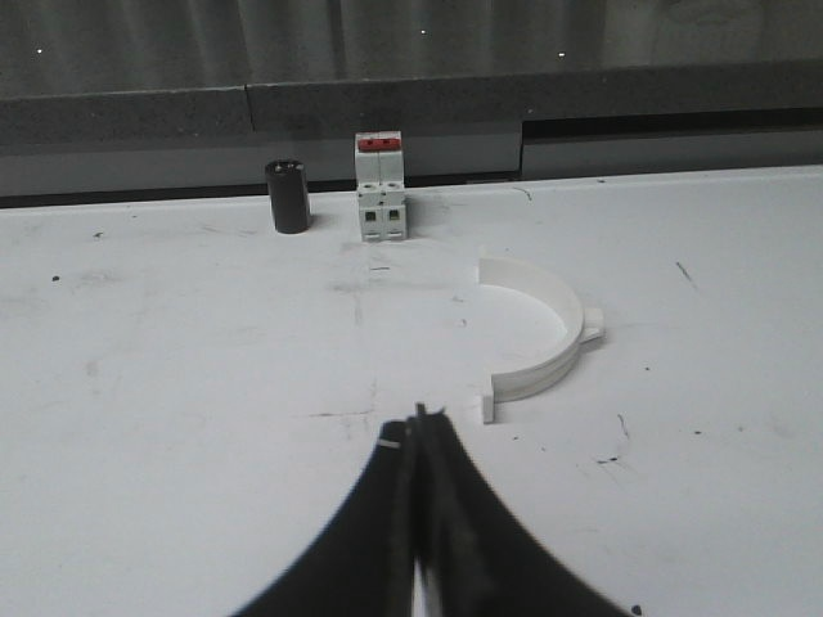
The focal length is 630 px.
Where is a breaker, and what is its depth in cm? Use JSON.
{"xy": [378, 151], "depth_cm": 46.4}
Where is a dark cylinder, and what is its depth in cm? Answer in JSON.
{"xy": [284, 174], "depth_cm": 47.6}
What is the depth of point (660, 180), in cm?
55.3
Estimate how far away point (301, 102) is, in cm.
51.5
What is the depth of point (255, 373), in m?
0.36
